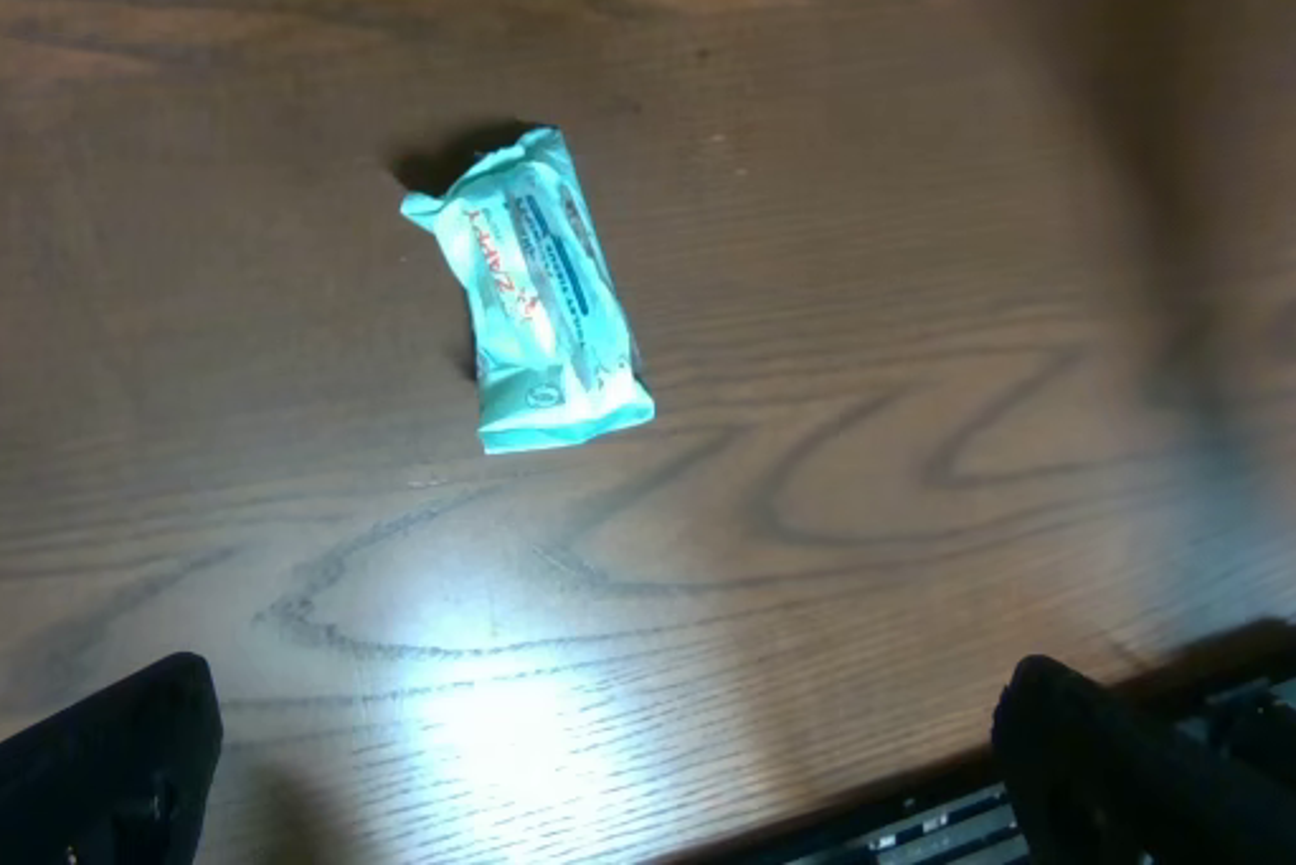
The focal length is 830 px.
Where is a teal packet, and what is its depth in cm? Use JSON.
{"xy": [528, 292], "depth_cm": 30.4}
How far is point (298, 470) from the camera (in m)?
0.330
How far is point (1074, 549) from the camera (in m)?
0.438
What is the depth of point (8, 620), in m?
0.309
